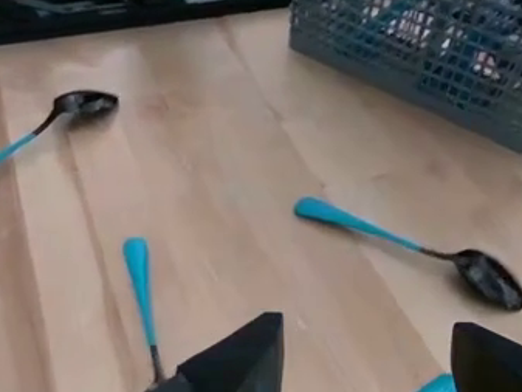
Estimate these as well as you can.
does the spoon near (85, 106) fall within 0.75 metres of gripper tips Yes.
